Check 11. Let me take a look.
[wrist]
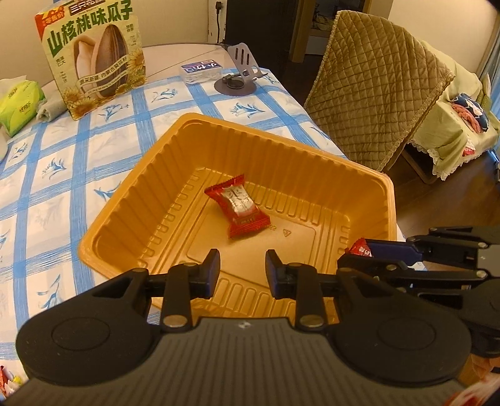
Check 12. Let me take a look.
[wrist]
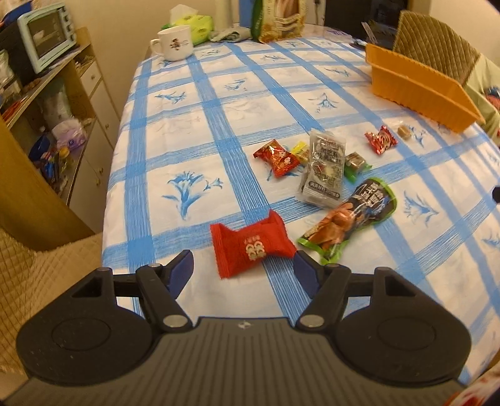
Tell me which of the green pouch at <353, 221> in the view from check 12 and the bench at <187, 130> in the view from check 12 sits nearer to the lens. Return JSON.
{"estimate": "green pouch"}

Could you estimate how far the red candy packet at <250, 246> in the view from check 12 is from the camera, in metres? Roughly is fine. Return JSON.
{"estimate_m": 0.18}

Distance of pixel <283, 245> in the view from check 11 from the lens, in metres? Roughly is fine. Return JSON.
{"estimate_m": 0.25}

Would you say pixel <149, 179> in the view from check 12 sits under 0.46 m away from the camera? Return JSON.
{"estimate": true}

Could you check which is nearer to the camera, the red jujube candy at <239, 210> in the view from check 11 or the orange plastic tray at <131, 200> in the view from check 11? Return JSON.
{"estimate": "orange plastic tray"}

